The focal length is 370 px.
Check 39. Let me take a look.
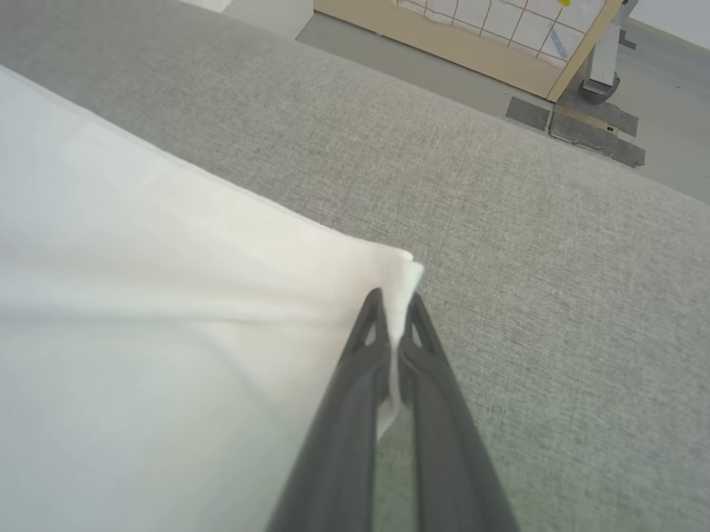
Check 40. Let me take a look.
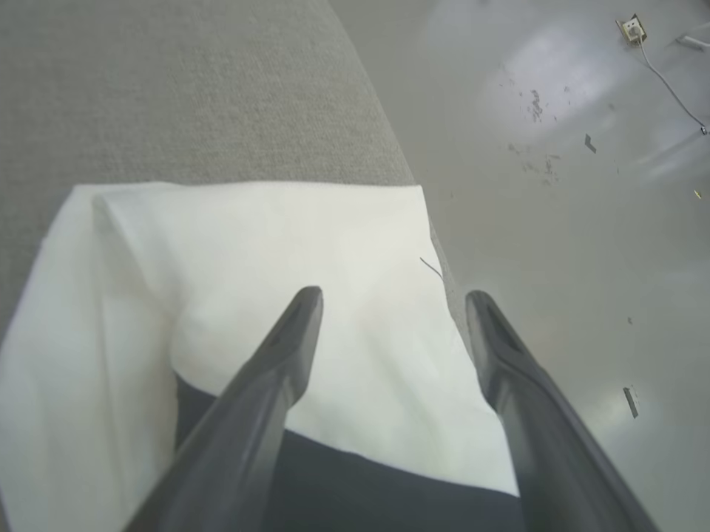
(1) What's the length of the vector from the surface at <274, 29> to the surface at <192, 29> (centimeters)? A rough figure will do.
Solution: around 5 centimetres
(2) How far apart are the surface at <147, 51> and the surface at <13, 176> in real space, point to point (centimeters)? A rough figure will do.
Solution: around 9 centimetres
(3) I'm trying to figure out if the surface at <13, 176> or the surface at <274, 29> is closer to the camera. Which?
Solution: the surface at <13, 176>
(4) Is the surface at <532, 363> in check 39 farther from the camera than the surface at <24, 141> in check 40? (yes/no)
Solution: no
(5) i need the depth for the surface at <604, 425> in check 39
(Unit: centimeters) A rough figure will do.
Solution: around 11 centimetres
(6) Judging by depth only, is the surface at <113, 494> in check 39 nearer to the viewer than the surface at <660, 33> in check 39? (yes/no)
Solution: yes
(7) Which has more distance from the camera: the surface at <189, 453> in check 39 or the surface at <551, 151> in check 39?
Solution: the surface at <551, 151> in check 39
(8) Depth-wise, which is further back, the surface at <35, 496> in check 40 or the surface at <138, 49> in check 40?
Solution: the surface at <138, 49> in check 40
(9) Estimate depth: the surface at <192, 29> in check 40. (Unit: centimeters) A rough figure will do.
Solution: around 20 centimetres
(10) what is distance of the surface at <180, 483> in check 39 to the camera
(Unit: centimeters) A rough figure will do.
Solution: around 10 centimetres
